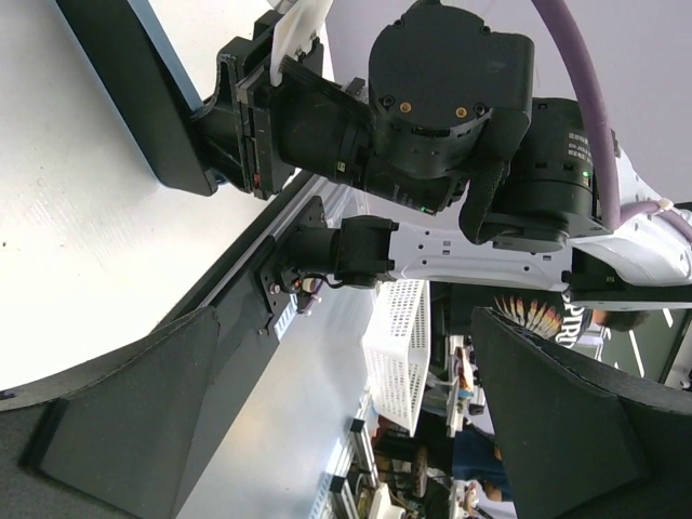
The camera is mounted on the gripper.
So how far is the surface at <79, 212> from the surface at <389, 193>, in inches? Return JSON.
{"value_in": 8.3}
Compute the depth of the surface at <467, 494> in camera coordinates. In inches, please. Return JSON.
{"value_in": 137.3}
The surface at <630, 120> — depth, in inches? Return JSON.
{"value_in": 24.5}
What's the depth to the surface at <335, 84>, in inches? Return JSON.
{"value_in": 9.6}
